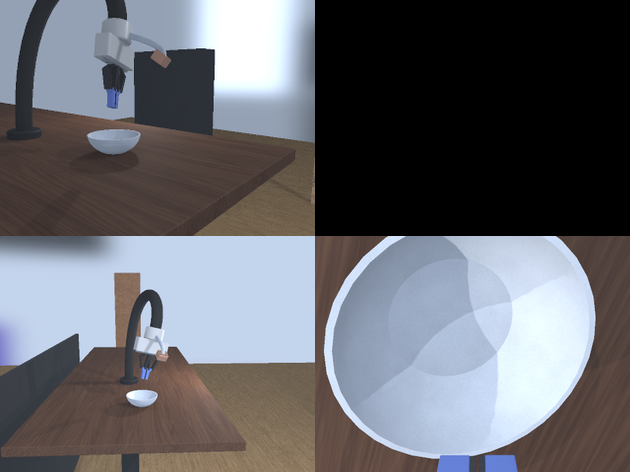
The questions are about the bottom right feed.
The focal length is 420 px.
pixel (626, 389) vs the bowl @ (460, 333), which is further away
Reply in plain English. Pixel (626, 389) sits farther back.
Tell me the distance from the camera to pixel (444, 335). Measure in inches. Reply in plain English. Close to 8.5 inches.
Out of pixel (455, 399) and pixel (579, 398), which is closer in? Reply in plain English. Pretty sure it's pixel (455, 399).
Looking at this photo, what's the depth of pixel (516, 425) in inches? Reply in plain English. The camera is 8.5 inches from pixel (516, 425).
i need the depth for pixel (547, 335)
Measure in inches. Reply in plain English. Its depth is about 8.5 inches.
Find out if pixel (413, 392) is farther than 4 inches from the camera Yep.
